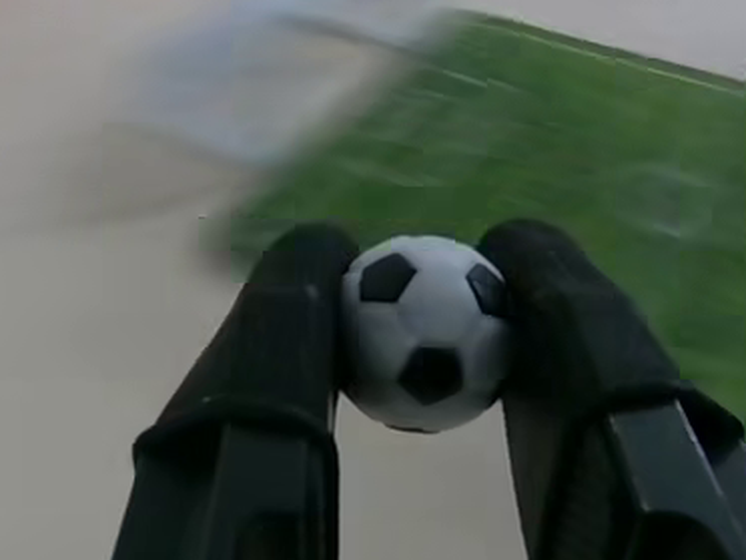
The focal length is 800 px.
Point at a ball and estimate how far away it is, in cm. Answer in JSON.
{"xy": [424, 300], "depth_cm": 8.1}
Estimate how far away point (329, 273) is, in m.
0.09
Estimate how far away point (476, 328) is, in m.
0.08
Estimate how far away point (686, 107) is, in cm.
31.2
